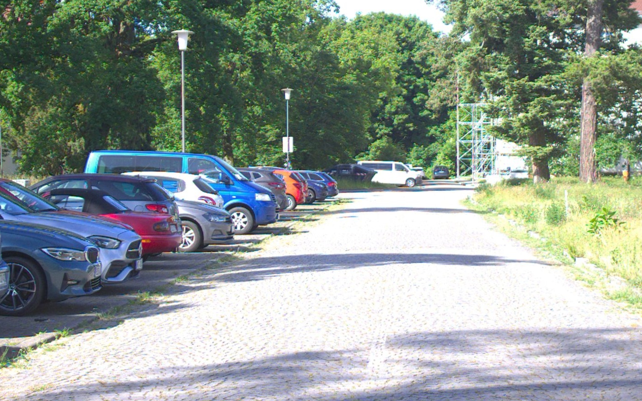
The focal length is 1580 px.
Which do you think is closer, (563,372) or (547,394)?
(547,394)

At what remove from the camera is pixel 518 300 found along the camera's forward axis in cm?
1836

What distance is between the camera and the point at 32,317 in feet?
54.7

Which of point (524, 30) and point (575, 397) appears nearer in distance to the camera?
point (575, 397)

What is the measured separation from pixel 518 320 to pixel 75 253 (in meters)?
4.73

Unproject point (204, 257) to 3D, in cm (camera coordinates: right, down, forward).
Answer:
(-210, 101, 2844)

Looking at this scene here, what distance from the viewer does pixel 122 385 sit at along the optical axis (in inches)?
450

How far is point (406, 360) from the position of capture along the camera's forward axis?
12.7 m

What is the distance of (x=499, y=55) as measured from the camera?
259 feet

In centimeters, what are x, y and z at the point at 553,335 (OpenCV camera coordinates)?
(215, 124, 1454)

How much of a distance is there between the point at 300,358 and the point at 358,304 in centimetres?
497

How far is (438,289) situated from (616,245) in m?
8.11

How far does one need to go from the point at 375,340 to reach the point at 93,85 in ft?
211

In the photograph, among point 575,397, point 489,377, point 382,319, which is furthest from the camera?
point 382,319

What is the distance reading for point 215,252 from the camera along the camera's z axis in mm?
29981

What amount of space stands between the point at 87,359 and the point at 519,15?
212ft

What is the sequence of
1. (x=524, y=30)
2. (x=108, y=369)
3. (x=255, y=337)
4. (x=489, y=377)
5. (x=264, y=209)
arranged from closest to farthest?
(x=489, y=377) → (x=108, y=369) → (x=255, y=337) → (x=264, y=209) → (x=524, y=30)

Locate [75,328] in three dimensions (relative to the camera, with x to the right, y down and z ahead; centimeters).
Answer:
(-244, 126, 1571)

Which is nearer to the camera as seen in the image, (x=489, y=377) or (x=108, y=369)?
(x=489, y=377)

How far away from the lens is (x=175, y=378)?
38.7ft

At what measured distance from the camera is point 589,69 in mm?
74424

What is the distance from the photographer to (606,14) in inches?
3039

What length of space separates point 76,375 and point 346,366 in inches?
82.1
